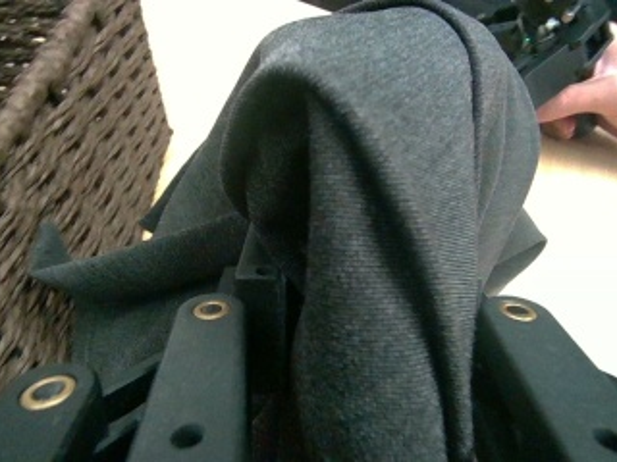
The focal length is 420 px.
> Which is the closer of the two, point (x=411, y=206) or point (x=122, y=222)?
Point (x=411, y=206).
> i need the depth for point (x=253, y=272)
81 mm.
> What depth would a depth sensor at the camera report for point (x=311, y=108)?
64 mm.
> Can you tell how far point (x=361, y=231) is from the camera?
61 mm.
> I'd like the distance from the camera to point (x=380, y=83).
64 mm.
